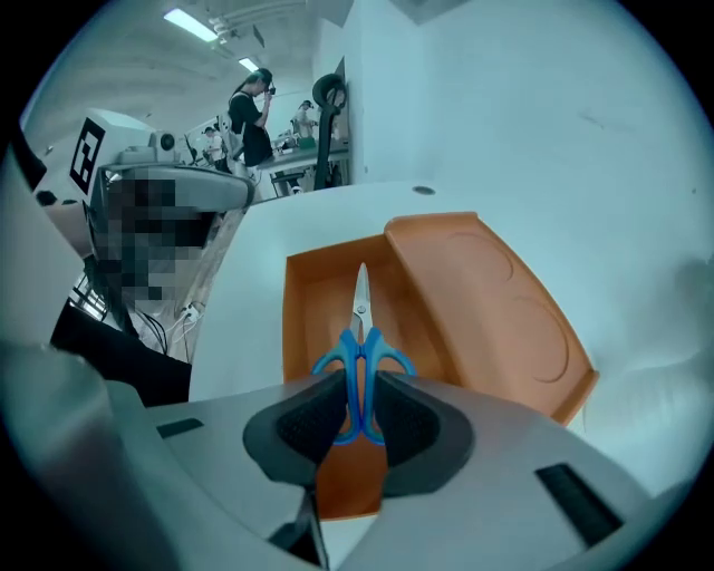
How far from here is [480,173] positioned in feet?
1.087

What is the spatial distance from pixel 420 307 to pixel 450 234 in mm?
109

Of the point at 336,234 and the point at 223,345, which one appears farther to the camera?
the point at 336,234

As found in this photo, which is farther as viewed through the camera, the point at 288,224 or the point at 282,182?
the point at 282,182

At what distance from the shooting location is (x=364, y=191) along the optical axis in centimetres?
46.5

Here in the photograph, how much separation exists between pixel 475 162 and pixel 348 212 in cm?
37.0

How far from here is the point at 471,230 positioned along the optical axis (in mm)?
199

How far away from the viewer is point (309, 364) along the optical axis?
0.176 m

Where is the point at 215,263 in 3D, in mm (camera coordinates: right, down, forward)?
(-1669, -287, 1620)

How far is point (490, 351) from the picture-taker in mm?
109

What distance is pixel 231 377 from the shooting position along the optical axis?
0.543ft

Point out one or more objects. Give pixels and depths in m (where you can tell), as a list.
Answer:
- lid (491, 301): 0.136 m
- scissors (362, 334)

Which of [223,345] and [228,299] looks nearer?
[223,345]

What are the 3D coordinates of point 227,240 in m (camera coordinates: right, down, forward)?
(-1.795, -0.655, 1.918)

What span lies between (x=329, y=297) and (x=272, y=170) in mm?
1401

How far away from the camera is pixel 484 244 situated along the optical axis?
0.600ft

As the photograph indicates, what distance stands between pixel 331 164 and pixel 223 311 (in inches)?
46.25

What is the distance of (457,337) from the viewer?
120 mm
